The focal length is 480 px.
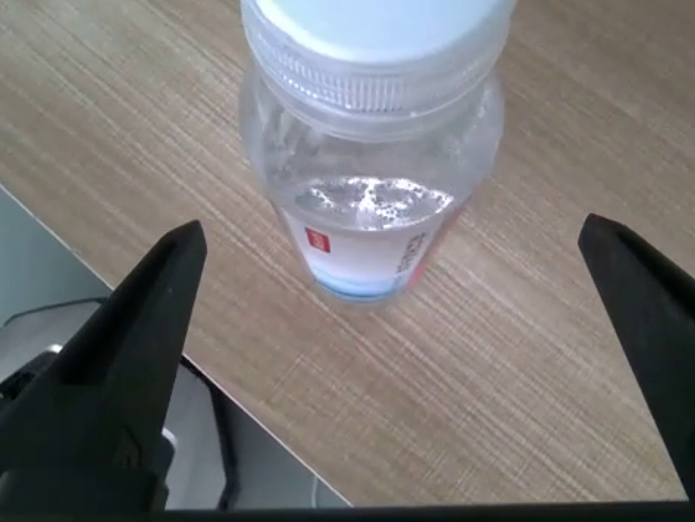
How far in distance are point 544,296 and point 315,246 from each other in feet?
0.575

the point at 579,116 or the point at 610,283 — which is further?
the point at 579,116

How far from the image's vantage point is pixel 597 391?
244mm

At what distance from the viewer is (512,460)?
0.779 feet

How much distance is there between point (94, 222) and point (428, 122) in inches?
9.42

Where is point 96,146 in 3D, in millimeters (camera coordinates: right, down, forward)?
(-141, -65, 270)

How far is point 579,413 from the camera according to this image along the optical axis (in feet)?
0.795

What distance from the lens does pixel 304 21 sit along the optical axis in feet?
0.202

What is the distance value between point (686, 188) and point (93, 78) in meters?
0.346

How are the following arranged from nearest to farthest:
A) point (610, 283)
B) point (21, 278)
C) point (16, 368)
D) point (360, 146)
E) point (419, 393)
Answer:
1. point (360, 146)
2. point (610, 283)
3. point (419, 393)
4. point (16, 368)
5. point (21, 278)

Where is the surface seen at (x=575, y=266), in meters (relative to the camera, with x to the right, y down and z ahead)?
(0.123, 0.003, 0.257)

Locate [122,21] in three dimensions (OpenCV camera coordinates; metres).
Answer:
(-0.135, -0.144, 0.287)

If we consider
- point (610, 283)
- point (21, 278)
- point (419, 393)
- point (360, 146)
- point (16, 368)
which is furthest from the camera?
point (21, 278)

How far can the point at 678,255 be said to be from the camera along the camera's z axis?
0.258 meters

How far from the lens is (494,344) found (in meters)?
0.249

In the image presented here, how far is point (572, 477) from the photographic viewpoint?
0.775ft

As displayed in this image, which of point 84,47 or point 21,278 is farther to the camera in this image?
point 21,278

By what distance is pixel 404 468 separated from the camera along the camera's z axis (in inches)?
9.30

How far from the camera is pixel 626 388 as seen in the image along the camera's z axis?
0.802 ft

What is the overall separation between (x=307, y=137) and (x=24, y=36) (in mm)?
294

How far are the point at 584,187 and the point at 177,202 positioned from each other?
22.6 centimetres

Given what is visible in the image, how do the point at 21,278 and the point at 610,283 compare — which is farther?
the point at 21,278
